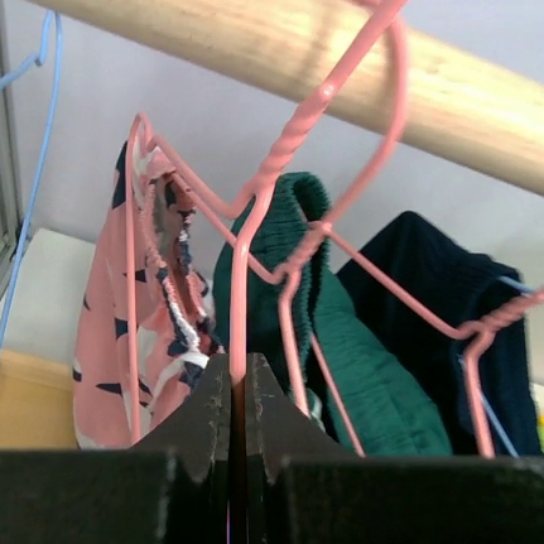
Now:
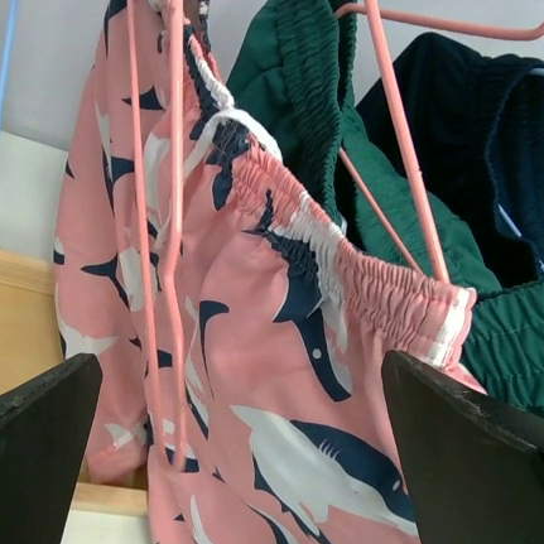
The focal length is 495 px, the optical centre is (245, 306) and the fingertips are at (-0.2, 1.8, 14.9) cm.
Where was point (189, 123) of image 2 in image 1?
[168, 339]
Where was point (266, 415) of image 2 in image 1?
out of view
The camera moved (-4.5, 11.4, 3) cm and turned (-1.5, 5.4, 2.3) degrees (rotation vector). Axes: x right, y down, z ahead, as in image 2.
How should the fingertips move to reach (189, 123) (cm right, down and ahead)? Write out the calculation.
Match in image 1: (168, 339)
Lens distortion: small
Corrected for the turn = (168, 339) rotated by (1.5, -5.4, -2.3) degrees = (121, 331)
Shift in y = 331 - 123 = 208 px
Pixels from centre = 331 - 306 = 25 px
Depth = (focal length · move down - pixels from centre · move ahead) / shift = (495 · 11.4 - 25 · 3) / 208 = (5643 - 75) / 208 = 5568 / 208 = 26.8 cm
Right of the camera = (x - centre x) · depth / focal length = (189 - 245) · 26.8 / 495 = -3.0 cm
Down from the camera = (y - centre y) · depth / focal length = (123 - 306) · 26.8 / 495 = -9.9 cm
From the fingertips = (right, down, depth) - fingertips = (-3.0, -9.9, 26.8) - (-0.2, 1.8, 14.9) = (-2.8, -11.7, 11.9) cm
Between the fingers? no
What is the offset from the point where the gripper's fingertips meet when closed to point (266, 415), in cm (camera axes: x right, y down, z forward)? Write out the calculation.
Match in image 1: out of view, so can't triangulate
Depth ≈ 22.5 cm
Right of the camera = (x - centre x) · depth / focal length = (266 - 245) · 22.5 / 495 = 1.0 cm
Down from the camera = (y - centre y) · depth / focal length = (415 - 306) · 22.5 / 495 = 5.0 cm
From the fingertips = (right, down, depth) - fingertips = (1.0, 5.0, 22.5) - (-0.2, 1.8, 14.9) = (1.2, 3.2, 7.6) cm
Between the fingers? no
